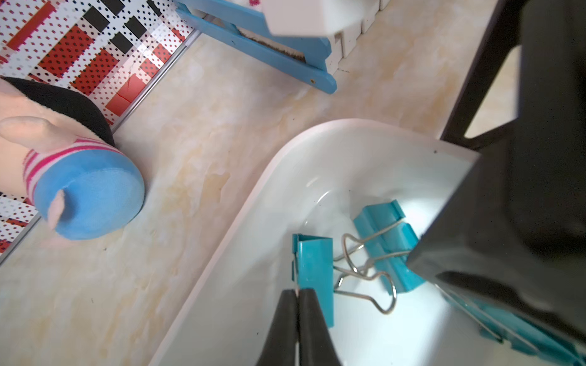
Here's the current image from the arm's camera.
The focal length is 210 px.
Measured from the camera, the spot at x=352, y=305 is 144 mm away.
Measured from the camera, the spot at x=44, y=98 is 205 mm away.
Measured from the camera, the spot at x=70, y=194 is 169 mm away.
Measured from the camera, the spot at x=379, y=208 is 144 mm away.
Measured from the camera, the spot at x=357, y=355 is 134 mm away.
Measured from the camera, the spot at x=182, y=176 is 234 mm away.
